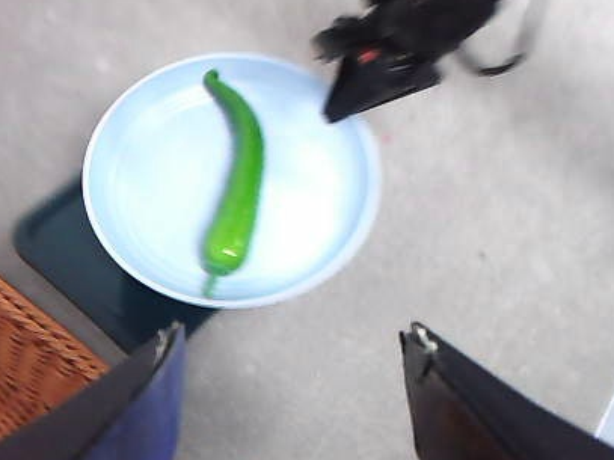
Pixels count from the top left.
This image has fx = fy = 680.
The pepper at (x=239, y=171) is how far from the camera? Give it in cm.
In camera coordinates, the pepper at (x=239, y=171) has a depth of 44.6cm.

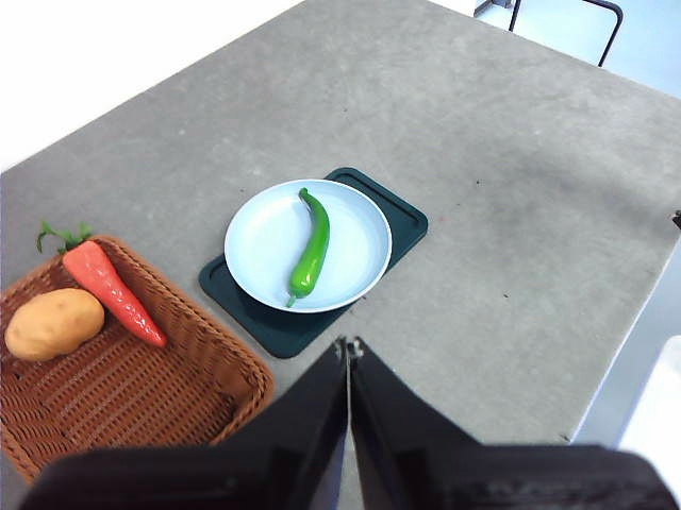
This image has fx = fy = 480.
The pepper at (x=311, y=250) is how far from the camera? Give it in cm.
In camera coordinates, the pepper at (x=311, y=250) has a depth of 57.5cm.

